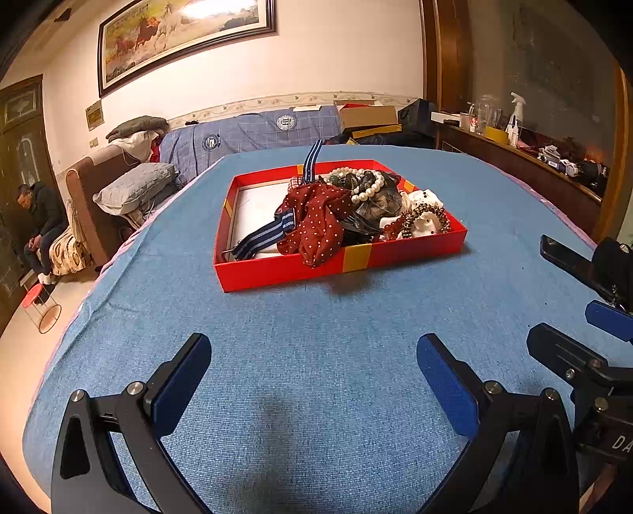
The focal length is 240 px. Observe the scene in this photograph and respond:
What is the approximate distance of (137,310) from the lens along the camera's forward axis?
0.19 meters

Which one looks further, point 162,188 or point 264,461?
point 162,188

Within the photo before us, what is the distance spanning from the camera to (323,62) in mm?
1368

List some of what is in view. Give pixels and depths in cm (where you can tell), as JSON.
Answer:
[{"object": "blue tablecloth", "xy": [317, 316], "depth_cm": 18.6}, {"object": "amber bead bracelet", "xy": [400, 225]}, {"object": "red dotted scrunchie", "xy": [321, 225], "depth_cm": 18.6}, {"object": "black phone", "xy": [570, 265]}, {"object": "white pearl bracelet", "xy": [370, 190]}, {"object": "shallow red box", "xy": [412, 249], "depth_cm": 22.4}]

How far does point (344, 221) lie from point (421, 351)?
0.14m

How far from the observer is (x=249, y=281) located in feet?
0.68

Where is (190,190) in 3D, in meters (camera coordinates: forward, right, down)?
(0.432, -0.252, -0.151)

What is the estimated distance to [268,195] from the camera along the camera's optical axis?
372mm

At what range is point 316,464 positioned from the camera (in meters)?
0.10

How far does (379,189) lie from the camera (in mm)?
258

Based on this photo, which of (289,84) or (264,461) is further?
(289,84)

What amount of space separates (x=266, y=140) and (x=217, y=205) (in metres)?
1.39

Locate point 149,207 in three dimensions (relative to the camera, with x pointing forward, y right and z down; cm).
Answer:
(131.4, -110.1, -38.4)

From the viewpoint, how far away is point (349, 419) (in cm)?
12.1

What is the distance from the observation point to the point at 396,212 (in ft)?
0.85

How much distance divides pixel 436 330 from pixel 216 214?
31.9 centimetres

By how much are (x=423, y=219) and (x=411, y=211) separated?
0.02 meters
